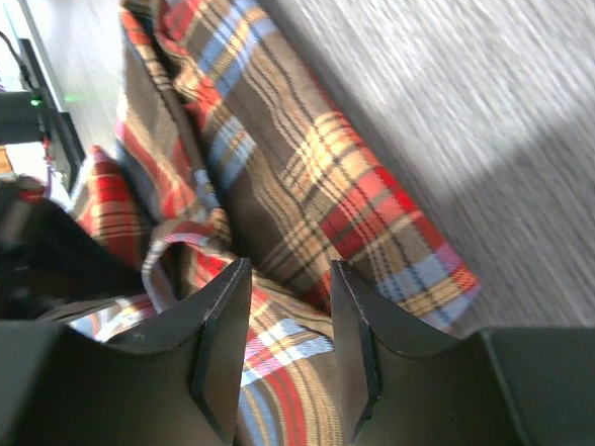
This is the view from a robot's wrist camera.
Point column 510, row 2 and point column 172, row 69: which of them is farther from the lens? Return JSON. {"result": "point column 172, row 69"}
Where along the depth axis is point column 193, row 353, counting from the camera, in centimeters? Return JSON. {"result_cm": 6.8}
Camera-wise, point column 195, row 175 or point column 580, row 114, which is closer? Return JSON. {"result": "point column 580, row 114"}
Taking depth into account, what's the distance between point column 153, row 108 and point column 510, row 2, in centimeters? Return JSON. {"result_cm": 17.4}
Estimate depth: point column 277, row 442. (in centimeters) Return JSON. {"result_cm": 20.7}
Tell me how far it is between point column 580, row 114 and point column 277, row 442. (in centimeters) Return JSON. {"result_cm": 19.8}
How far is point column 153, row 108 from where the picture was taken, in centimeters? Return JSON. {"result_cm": 21.1}
